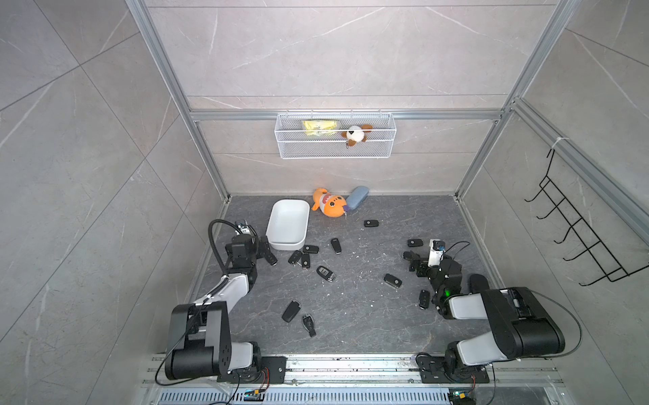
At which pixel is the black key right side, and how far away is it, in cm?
(414, 242), 104.5 cm
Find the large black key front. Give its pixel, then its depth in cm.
(292, 310), 86.7 cm
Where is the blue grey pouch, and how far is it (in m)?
(358, 195), 1.195 m
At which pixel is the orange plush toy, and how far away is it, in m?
(330, 205), 1.074 m
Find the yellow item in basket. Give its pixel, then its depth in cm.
(311, 127), 85.9 cm
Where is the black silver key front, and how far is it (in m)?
(308, 322), 0.835 m
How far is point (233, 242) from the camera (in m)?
0.687
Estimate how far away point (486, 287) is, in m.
0.908
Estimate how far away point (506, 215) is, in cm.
96.3
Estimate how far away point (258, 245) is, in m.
0.829
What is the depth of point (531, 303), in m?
0.487
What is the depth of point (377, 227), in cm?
111.2
